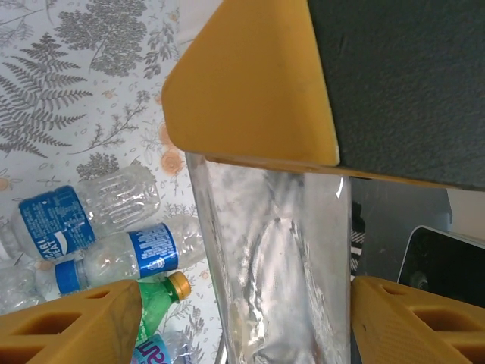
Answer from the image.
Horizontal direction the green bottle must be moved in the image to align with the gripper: right.
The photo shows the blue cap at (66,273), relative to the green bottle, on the left.
